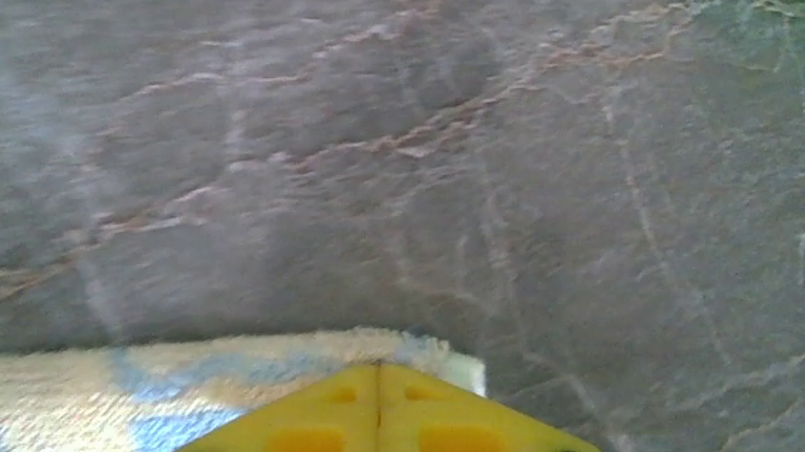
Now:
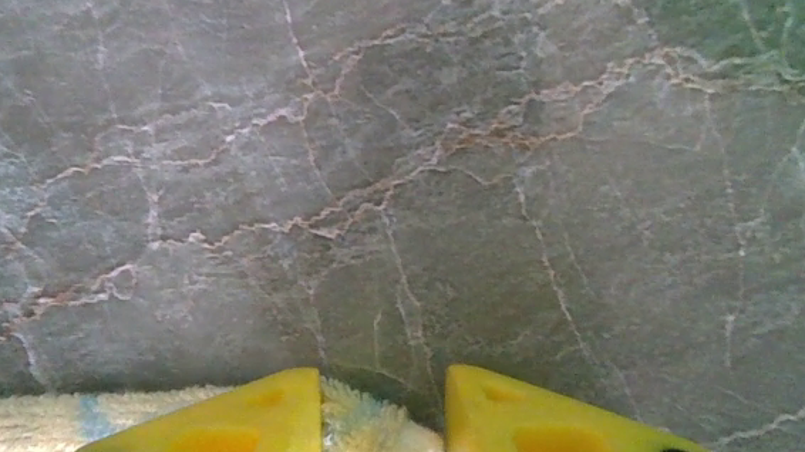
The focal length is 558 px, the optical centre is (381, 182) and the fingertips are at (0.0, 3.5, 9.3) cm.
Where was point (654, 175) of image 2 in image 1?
[736, 95]
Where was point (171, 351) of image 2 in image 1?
[244, 279]
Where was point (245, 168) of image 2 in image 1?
[334, 86]
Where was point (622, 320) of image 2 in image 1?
[701, 239]
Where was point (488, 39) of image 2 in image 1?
out of view
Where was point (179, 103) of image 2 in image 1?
[270, 18]
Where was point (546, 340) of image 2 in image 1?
[628, 260]
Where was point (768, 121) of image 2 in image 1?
out of view
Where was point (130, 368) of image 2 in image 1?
[199, 299]
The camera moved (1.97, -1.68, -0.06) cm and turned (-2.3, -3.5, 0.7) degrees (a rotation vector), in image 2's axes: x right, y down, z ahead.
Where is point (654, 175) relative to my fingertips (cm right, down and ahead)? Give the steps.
In image 1: (736, 95)
Lens distortion: small
With the camera's turn undone = (736, 95) rotated by (2.3, 3.5, -0.7) degrees = (788, 63)
Shift in x = 788 - 654 = 134 px
Pixels from centre = 788 - 381 = 407 px
Depth = (focal length * move right - pixels from centre * move ahead) / shift = (558 * 1.97 - 407 * (-0.06)) / 134 = (1099.26 - (-24.42)) / 134 = 1123.68 / 134 = 8.4 cm
Right of the camera = (x - centre x) * depth / focal length = (654 - 381) * 8.4 / 558 = 4.1 cm
Down from the camera = (y - centre y) * depth / focal length = (175 - 182) * 8.4 / 558 = -0.1 cm
Offset = (right, down, depth) - fingertips = (4.1, -0.1, 8.4) - (0.0, 3.5, 9.3) = (4.1, -3.6, -0.9) cm
Between the fingers? no
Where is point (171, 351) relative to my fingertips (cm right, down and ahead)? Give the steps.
In image 1: (244, 279)
Lens distortion: small
With the camera's turn undone = (244, 279) rotated by (2.3, 3.5, -0.7) degrees = (281, 256)
Shift in x = 281 - 171 = 110 px
Pixels from centre = 281 - 381 = -100 px
Depth = (focal length * move right - pixels from centre * move ahead) / shift = (558 * 1.97 - (-100) * (-0.06)) / 110 = (1099.26 - 6) / 110 = 1093.26 / 110 = 9.9 cm
Right of the camera = (x - centre x) * depth / focal length = (171 - 381) * 9.9 / 558 = -3.7 cm
Down from the camera = (y - centre y) * depth / focal length = (351 - 182) * 9.9 / 558 = 3.0 cm
Offset = (right, down, depth) - fingertips = (-3.7, 3.0, 9.9) - (0.0, 3.5, 9.3) = (-3.7, -0.5, 0.6) cm
Between the fingers? maybe
